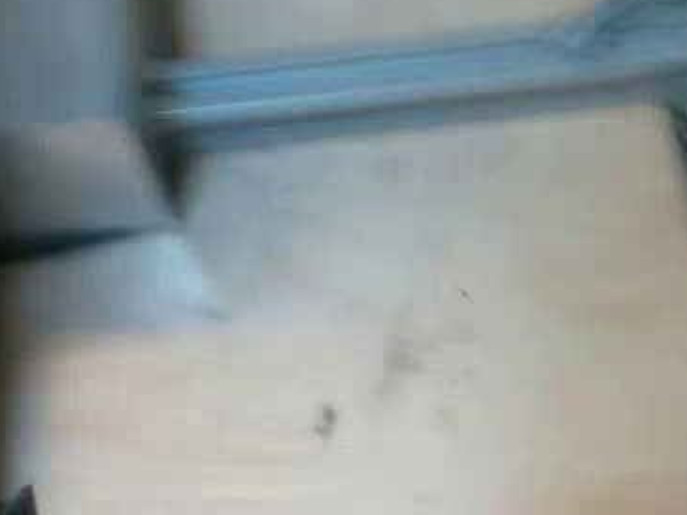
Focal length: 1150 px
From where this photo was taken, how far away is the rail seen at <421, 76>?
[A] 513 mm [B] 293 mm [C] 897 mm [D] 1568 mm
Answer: A
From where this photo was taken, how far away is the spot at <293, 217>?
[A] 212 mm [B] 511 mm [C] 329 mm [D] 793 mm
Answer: B
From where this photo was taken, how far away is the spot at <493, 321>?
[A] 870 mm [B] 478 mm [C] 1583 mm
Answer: B
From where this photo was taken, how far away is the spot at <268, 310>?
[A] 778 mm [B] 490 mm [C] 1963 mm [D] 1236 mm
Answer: B
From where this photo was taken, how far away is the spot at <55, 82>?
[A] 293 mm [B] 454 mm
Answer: B
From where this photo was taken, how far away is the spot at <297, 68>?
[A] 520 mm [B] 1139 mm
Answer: A
